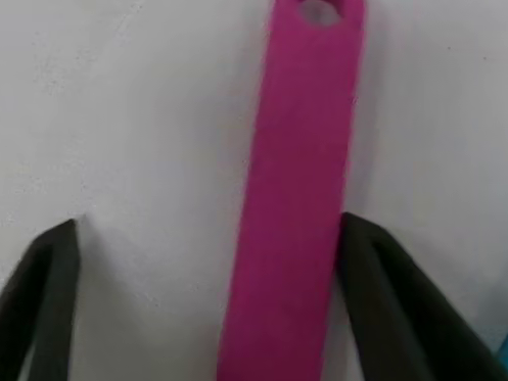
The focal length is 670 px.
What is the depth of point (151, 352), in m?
0.124
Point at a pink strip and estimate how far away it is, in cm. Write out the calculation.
Pixel: (276, 320)
Edges: (231, 291), (327, 305)
Size in pixels = √((327 − 231)² + (305 − 291)²) = 97 px
Real size ≈ 1.7 cm
Depth = focal length × real size / size in pixels = 670 × 1.7 / 97 = 11.7 cm
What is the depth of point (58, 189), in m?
0.128
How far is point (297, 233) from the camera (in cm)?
11.8
